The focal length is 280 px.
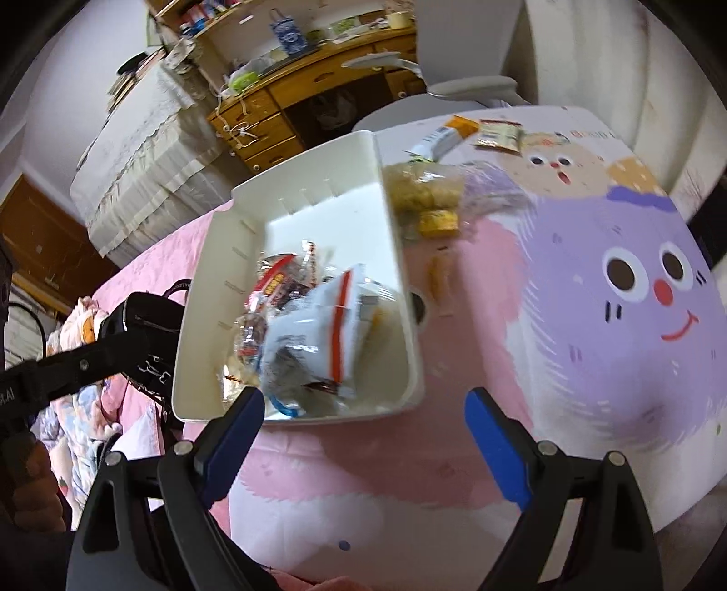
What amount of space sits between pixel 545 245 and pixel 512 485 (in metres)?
0.26

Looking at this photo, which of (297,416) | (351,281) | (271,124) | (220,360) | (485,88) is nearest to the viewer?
(351,281)

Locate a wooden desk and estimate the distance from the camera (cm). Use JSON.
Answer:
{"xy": [273, 114], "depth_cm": 96.9}

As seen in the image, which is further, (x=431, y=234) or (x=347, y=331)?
(x=431, y=234)

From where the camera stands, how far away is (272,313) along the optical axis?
0.28 m

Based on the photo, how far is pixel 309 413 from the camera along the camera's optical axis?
230 mm

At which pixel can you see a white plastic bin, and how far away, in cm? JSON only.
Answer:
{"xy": [391, 238], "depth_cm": 19.8}

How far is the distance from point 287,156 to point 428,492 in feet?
4.75

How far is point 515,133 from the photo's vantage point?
29.9 cm

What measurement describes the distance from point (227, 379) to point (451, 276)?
0.842ft

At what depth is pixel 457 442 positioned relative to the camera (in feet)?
0.67

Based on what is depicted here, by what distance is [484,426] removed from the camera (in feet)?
0.29

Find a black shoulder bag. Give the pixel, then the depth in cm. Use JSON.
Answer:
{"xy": [136, 318], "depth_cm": 42.5}

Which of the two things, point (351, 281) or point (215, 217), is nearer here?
point (351, 281)

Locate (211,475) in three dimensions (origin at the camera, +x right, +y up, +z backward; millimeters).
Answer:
(-45, -47, -62)

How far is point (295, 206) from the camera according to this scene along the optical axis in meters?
0.38

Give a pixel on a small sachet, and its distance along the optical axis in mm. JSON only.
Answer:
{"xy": [498, 134], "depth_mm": 307}

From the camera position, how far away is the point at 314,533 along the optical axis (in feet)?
0.68

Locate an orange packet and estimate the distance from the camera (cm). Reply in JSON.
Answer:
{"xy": [459, 130], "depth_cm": 33.3}

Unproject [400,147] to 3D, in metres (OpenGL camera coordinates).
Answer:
(0.056, 0.261, -0.381)

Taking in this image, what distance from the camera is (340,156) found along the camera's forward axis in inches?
12.36

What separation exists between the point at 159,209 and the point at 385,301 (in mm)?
1660

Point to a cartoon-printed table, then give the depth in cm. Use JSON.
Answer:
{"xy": [591, 341], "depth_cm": 19.0}
